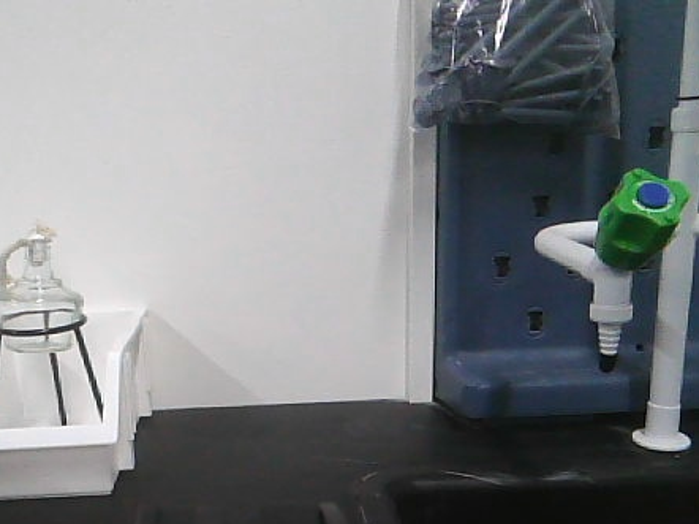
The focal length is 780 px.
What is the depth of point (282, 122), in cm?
76.9
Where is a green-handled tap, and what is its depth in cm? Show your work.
Pixel: (638, 222)
Opposite edges: (615, 266), (659, 178)
Span in pixels = √((659 − 615)² + (266 − 178)²) = 98 px
Actual span ≈ 5.5 cm
Distance = focal length × actual span ÷ span in pixels = 780 × 5.5 ÷ 98 = 43.8 cm
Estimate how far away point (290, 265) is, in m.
0.807
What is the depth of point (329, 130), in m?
0.771
